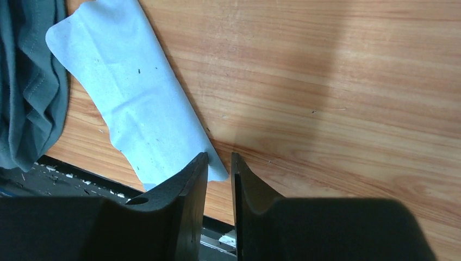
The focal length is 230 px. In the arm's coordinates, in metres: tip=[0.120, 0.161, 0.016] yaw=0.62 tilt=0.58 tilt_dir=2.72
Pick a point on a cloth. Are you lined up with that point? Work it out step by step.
Cloth: at (103, 43)
Spot straight below the gripper: (221, 156)
Gap right in the picture ≈ -0.079 m
Gap up in the picture ≈ 0.069 m
Picture right, in the arm's axes = (cos(yaw), sin(yaw)) = (cos(0.62), sin(0.62)) = (0.814, 0.581)
Picture up, in the arm's axes = (-sin(yaw), cos(yaw)) = (-0.581, 0.814)
Move = gap right × picture right + gap up × picture up = -0.079 × (0.814, 0.581) + 0.069 × (-0.581, 0.814) = (-0.104, 0.010) m
Target = tip + move = (0.120, 0.161) + (-0.104, 0.010) = (0.016, 0.171) m
Length of the move = √((-0.104)² + 0.010²) = 0.104 m
Lined up (within 0.02 m)? 0.104 ≥ 0.02, so no
